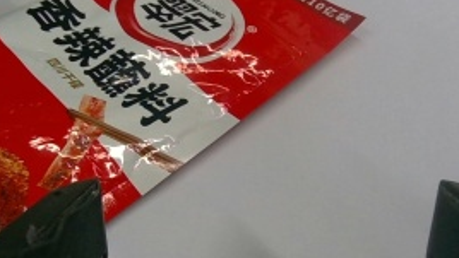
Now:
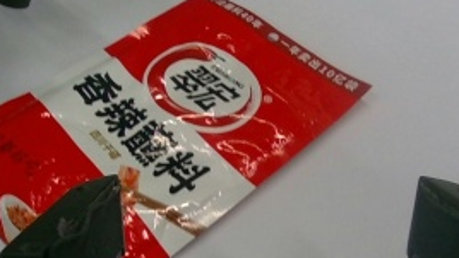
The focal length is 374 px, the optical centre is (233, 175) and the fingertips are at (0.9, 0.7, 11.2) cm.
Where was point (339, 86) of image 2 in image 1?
[330, 18]
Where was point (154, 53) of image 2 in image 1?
out of view
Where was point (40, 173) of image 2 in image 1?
out of view
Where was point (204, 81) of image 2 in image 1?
[180, 10]
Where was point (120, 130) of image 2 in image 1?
[83, 59]
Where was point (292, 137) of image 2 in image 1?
[279, 70]
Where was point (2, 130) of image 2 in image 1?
out of view
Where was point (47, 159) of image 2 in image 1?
out of view
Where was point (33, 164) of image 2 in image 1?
out of view
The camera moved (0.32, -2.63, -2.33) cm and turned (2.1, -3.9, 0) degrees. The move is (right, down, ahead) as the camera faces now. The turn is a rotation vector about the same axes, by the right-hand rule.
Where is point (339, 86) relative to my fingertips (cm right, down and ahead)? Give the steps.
Match in image 1: (330, 18)
Lens distortion: small
Corrected for the turn = (330, 18) rotated by (-2.1, 3.9, 0) degrees = (356, 31)
Shift in y = 31 - 86 = -55 px
Pixels from centre = 31 - 175 = -144 px
Depth = (focal length * move down - pixels from centre * move ahead) / shift = (374 * (-2.63) - (-144) * (-2.33)) / (-55) = (-983.62 - 335.52) / (-55) = -1319.14 / (-55) = 24.0 cm
Right of the camera = (x - centre x) * depth / focal length = (339 - 233) * 24.0 / 374 = 6.8 cm
Down from the camera = (y - centre y) * depth / focal length = (86 - 175) * 24.0 / 374 = -5.7 cm
From the fingertips = (right, down, depth) - fingertips = (6.8, -5.7, 24.0) - (0.9, 0.7, 11.2) = (5.9, -6.4, 12.8) cm
Would the fingertips close on that exact spot? no
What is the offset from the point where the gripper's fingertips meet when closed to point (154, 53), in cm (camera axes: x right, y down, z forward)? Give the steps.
Match in image 1: out of view, so can't triangulate
Depth ≈ 26.0 cm
Right of the camera = (x - centre x) * depth / focal length = (154 - 233) * 26.0 / 374 = -5.5 cm
Down from the camera = (y - centre y) * depth / focal length = (53 - 175) * 26.0 / 374 = -8.5 cm
From the fingertips = (right, down, depth) - fingertips = (-5.5, -8.5, 26.0) - (0.9, 0.7, 11.2) = (-6.4, -9.2, 14.8) cm
Would the fingertips close on that exact spot? no
